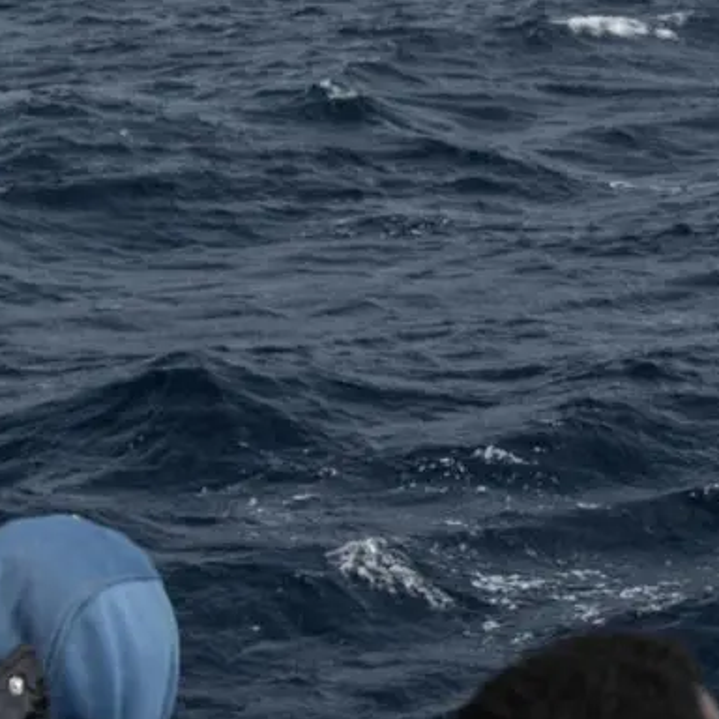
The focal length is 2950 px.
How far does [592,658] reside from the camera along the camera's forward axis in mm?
2568

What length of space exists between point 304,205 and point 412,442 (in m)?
6.98

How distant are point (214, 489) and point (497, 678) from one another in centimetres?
1108

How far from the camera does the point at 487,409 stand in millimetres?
14723

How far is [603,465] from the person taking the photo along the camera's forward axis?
45.2 ft

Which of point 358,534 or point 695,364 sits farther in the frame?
point 695,364

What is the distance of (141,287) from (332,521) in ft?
18.7

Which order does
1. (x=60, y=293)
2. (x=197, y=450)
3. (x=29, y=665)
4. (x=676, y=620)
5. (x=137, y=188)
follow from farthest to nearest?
(x=137, y=188), (x=60, y=293), (x=197, y=450), (x=676, y=620), (x=29, y=665)

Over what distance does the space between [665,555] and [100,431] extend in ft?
10.9

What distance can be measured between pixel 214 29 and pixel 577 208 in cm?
1277

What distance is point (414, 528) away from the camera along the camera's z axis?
499 inches

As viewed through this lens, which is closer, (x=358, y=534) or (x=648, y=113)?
(x=358, y=534)

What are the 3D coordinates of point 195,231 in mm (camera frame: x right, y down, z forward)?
(-1103, -864, 19834)

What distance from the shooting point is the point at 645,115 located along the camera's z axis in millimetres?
25044

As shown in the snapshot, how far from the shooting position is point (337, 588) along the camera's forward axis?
1186cm

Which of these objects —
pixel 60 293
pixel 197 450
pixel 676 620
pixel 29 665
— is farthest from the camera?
pixel 60 293

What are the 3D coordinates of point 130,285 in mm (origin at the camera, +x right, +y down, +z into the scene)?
(-1428, -460, 18328)

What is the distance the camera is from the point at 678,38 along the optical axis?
30.8m

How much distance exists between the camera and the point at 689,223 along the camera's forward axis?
19.8 m

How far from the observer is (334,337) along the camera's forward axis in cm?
1635

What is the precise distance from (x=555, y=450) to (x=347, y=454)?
0.98 meters

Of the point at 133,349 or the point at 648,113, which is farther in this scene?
the point at 648,113

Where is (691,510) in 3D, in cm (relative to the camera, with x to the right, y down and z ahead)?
(147, 66, 1310)
